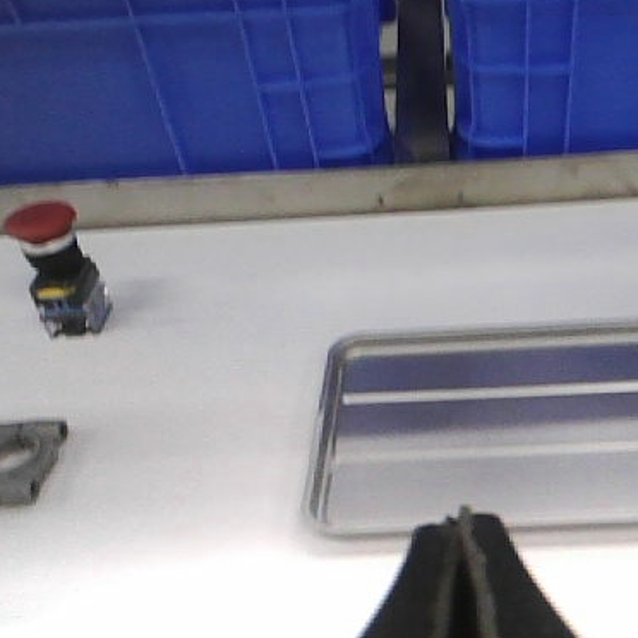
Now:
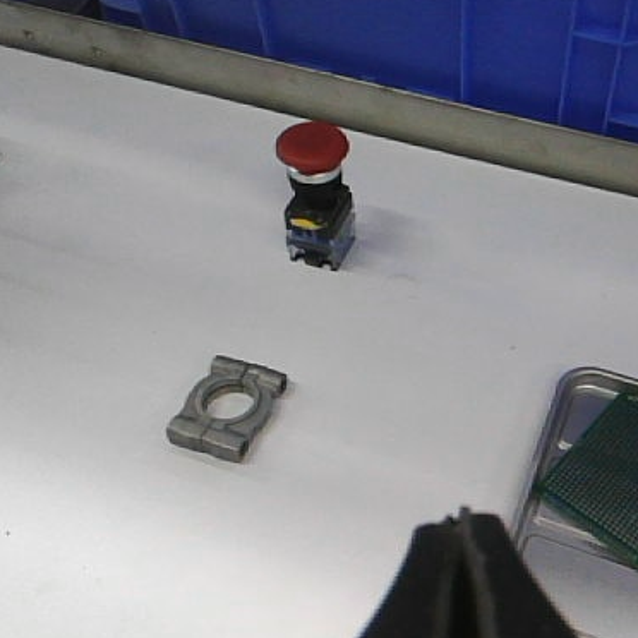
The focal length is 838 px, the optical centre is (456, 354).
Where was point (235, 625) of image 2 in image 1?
[57, 630]
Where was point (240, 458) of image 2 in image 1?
[32, 499]
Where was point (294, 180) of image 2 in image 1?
[31, 257]
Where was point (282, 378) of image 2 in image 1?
[60, 424]
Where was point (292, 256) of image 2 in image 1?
[52, 334]
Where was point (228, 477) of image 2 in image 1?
[22, 518]
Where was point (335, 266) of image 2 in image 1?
[96, 330]
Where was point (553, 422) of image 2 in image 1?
[330, 385]
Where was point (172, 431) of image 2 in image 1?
out of view
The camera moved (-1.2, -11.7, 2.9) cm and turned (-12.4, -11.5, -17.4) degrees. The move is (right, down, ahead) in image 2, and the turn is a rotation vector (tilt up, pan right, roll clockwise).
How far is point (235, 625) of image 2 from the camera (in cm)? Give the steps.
Match in image 1: (57, 630)
Lens distortion: small
Corrected for the turn = (57, 630) rotated by (12.4, 11.5, 17.4) degrees = (224, 336)
Parallax in y = 336 − 625 = -289 px
Pixels from centre = 336 − 354 = -18 px
Depth = (focal length × move down − pixels from centre × move ahead) / parallax = (838 × (-11.7) − (-18) × 2.9) / (-289) = (-9804.6 − (-52.2)) / (-289) = -9752.4 / (-289) = 33.7 cm
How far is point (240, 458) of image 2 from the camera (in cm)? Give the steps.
Match in image 1: (32, 499)
Lens distortion: small
Corrected for the turn = (32, 499) rotated by (12.4, 11.5, 17.4) degrees = (229, 215)
Parallax in y = 215 − 458 = -243 px
Pixels from centre = 215 − 354 = -139 px
Depth = (focal length × move down − pixels from centre × move ahead) / parallax = (838 × (-11.7) − (-139) × 2.9) / (-243) = (-9804.6 − (-403.1)) / (-243) = -9401.5 / (-243) = 38.7 cm
